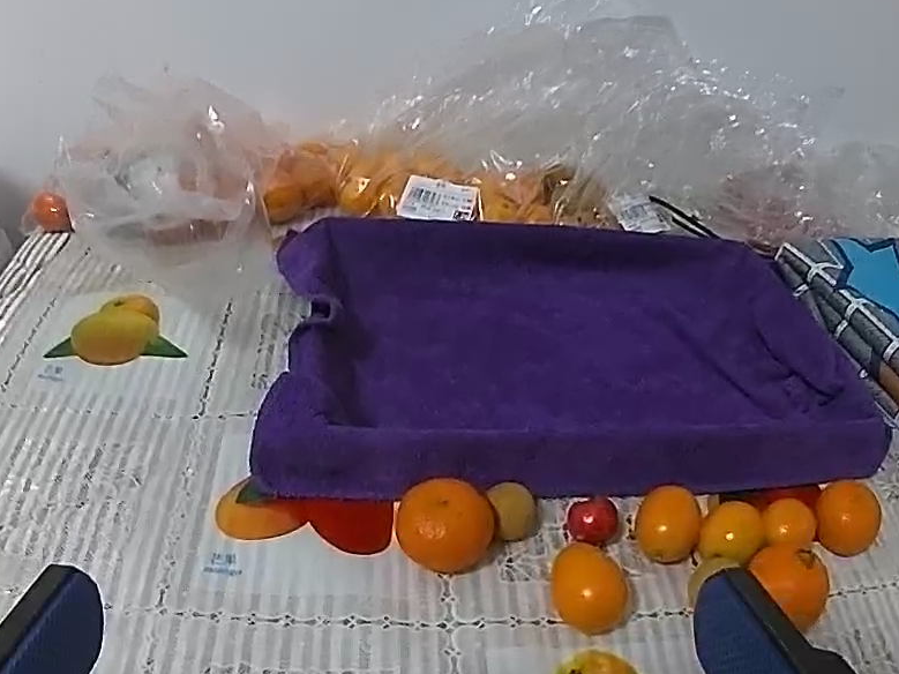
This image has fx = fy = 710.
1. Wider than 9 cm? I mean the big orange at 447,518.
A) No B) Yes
A) No
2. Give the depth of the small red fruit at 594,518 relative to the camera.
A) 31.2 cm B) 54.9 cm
A) 31.2 cm
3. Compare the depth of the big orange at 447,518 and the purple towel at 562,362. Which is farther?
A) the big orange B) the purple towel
B) the purple towel
